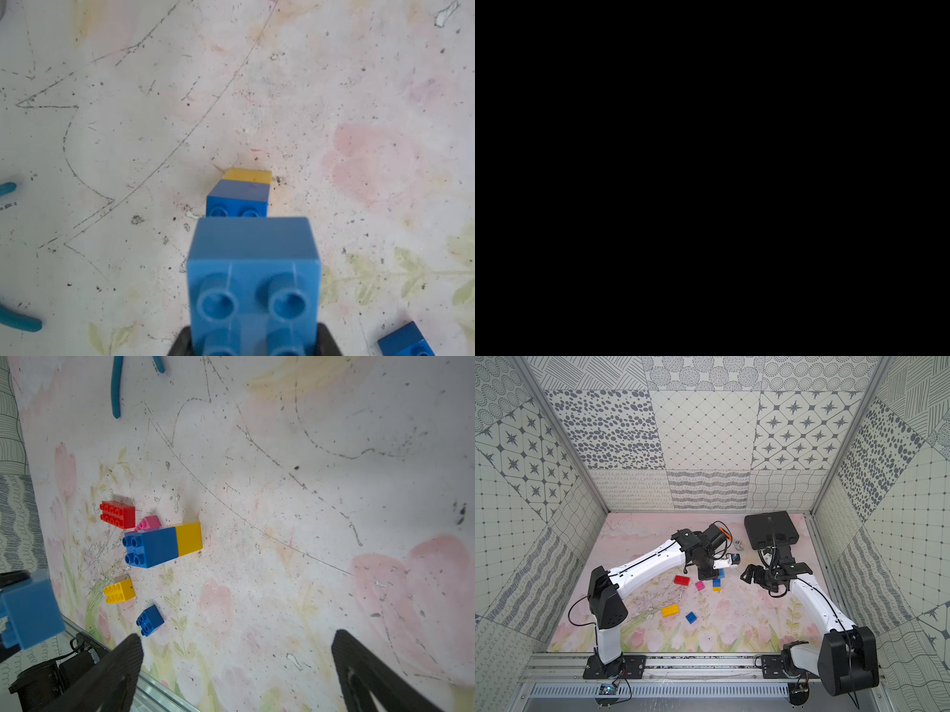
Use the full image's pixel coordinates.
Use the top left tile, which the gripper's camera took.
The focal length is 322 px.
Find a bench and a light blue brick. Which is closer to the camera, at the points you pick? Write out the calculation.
Bench: at (396, 107), depth: about 22.3 cm
Light blue brick: at (249, 281), depth: about 7.4 cm
Comparison: 7.4 < 22.3
Closer: light blue brick
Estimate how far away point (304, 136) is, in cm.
23.1
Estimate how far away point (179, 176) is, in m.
0.244
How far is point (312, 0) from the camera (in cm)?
21.8
